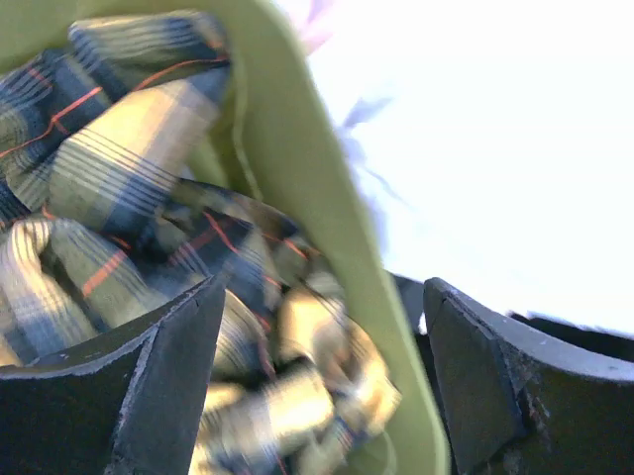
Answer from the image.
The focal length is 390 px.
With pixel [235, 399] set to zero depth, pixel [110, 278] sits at -3 cm.
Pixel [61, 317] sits 16 cm from the camera.
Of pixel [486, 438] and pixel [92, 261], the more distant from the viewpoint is pixel [92, 261].
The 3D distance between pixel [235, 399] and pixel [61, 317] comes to 9 cm.
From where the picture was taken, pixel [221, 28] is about 19 cm away.
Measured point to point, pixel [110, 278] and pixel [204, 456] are 10 cm apart.
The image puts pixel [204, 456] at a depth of 19 cm.
